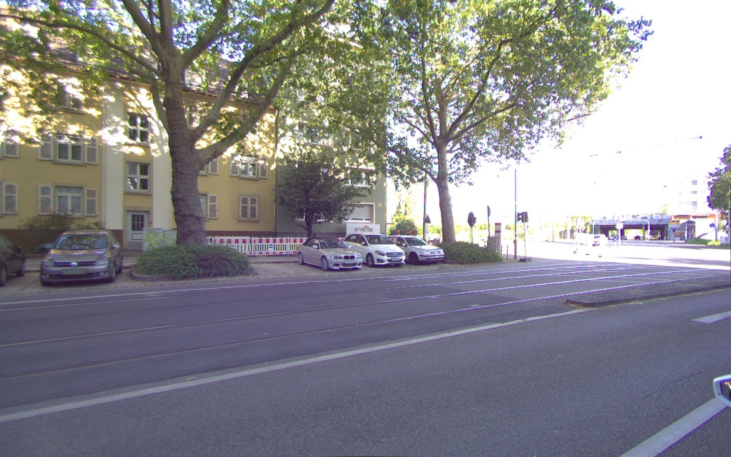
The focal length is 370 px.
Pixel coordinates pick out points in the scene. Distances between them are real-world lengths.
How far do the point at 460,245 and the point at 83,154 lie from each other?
22314 mm

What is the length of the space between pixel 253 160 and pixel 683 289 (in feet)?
82.3

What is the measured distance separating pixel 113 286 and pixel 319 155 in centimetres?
2123

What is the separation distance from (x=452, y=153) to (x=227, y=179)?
51.1ft

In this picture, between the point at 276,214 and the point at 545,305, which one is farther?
the point at 276,214

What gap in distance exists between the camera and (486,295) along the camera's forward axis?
8.42m

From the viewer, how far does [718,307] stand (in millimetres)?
7488

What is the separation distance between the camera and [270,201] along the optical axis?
1097 inches

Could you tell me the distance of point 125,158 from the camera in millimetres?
22889

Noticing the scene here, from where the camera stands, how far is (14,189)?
2020 centimetres

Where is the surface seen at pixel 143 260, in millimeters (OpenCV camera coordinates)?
(-7674, 969, 12807)

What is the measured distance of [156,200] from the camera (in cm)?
2370

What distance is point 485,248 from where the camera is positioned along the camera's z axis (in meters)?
21.3

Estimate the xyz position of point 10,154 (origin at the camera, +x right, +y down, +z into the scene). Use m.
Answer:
(-19.21, -3.96, 20.13)

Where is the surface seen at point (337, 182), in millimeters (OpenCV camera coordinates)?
(-2228, -3426, 27491)

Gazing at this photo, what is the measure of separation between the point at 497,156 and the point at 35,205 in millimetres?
28141

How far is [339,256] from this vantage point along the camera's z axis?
15.7 metres

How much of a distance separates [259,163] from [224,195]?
3399mm

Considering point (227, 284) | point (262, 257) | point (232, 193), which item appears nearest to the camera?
point (227, 284)

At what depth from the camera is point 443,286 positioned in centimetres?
972

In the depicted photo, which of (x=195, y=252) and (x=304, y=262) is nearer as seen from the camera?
(x=195, y=252)

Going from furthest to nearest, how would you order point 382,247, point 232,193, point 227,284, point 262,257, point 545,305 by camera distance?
point 232,193, point 262,257, point 382,247, point 227,284, point 545,305
